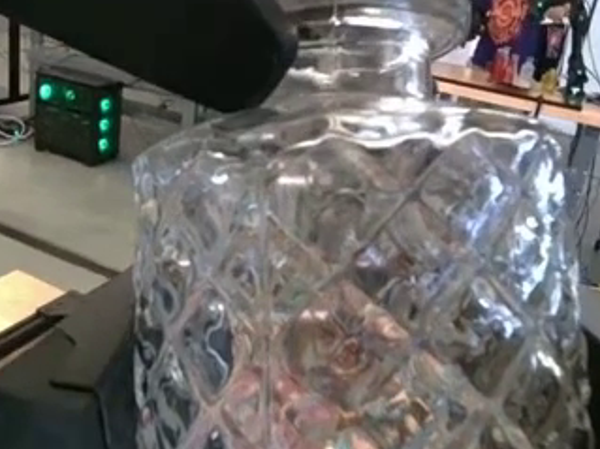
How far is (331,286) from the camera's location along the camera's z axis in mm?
66

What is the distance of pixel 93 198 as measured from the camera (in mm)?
3116

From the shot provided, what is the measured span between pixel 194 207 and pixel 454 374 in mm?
34

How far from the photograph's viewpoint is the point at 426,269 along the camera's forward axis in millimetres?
66

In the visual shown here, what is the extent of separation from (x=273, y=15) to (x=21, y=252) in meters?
2.74

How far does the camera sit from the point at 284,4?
0.08 meters

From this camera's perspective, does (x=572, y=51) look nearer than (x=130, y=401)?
No

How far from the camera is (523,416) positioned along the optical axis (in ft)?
0.23

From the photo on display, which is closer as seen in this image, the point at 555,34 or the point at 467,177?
the point at 467,177

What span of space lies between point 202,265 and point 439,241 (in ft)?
0.09

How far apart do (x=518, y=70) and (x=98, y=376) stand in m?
3.49

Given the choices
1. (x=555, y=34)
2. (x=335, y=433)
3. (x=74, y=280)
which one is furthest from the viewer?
(x=555, y=34)

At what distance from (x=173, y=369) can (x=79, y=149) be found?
143.97 inches

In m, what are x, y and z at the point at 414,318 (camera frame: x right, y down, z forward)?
(0.012, 0.010, 0.066)

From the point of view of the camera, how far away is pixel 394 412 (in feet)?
0.21

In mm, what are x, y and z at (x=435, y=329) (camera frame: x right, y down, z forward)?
(14, 11, 66)

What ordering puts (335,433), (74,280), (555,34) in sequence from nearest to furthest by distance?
(335,433)
(74,280)
(555,34)

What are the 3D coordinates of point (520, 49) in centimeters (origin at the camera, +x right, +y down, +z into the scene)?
(116.2, -92.7, 322.2)

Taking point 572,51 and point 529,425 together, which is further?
point 572,51

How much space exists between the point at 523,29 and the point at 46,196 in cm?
262.1

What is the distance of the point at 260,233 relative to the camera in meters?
0.07

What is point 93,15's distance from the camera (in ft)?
0.24

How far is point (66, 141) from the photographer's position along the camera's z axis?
3.48 m
